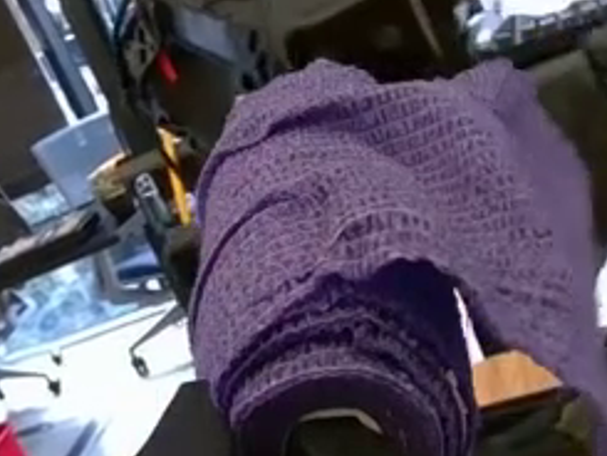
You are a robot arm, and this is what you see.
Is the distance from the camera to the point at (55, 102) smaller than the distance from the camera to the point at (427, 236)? no
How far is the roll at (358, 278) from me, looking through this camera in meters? 0.11
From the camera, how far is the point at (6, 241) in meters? 2.14
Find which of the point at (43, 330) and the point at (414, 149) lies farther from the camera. point at (43, 330)
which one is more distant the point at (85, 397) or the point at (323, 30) point at (85, 397)
